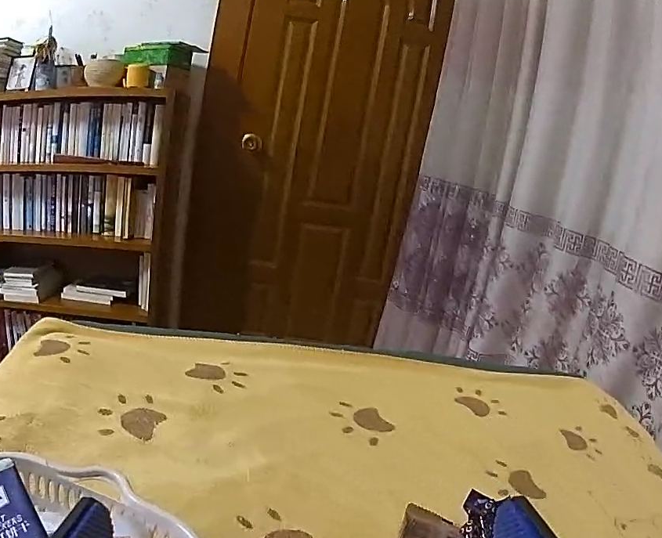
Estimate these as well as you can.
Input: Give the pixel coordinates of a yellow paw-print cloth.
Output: (305, 427)
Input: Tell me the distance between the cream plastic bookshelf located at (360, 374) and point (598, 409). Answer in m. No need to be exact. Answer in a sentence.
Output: I can't answer that: there isn't a cream plastic bookshelf in the photo.
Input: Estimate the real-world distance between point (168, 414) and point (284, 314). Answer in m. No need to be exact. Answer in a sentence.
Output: Point (168, 414) and point (284, 314) sit about 1.50 m from each other.
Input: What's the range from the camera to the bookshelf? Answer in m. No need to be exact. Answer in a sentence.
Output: The bookshelf lies at roughly 1.49 m from the camera.
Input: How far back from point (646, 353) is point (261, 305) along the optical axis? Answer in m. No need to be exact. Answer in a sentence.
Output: Along the optical axis, point (261, 305) lies beyond point (646, 353) by 1.15 m.
